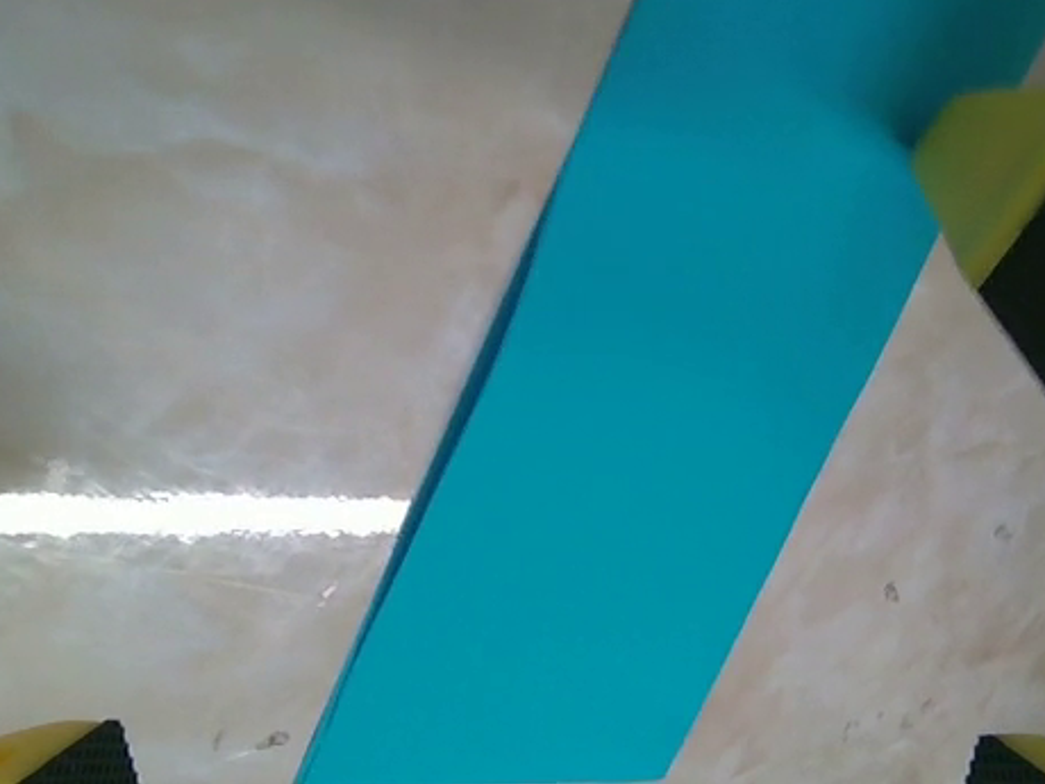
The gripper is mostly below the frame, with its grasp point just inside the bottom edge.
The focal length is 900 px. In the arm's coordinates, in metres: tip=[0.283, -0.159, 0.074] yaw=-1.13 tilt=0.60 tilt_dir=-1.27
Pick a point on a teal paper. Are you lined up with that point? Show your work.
Teal paper: pixel (730, 244)
Going straight down, the gripper lands at: (322, 498)
Gap right in the image ≈ 0.079 m
Gap up in the image ≈ 0.027 m
Image right, in the arm's axes = (cos(yaw), sin(yaw)) = (cos(-1.13), sin(-1.13)) = (0.427, -0.904)
Image up, in the arm's axes = (-sin(yaw), cos(yaw)) = (0.904, 0.427)
Move = gap right × image right + gap up × image up = 0.079 × (0.427, -0.904) + 0.027 × (0.904, 0.427) = (0.058, -0.060) m
Goal = tip + move = (0.283, -0.159) + (0.058, -0.060) = (0.341, -0.219) m
Length of the move = √(0.058² + (-0.060)²) = 0.083 m
Lined up (within 0.02 m)? 0.083 ≥ 0.02, so no
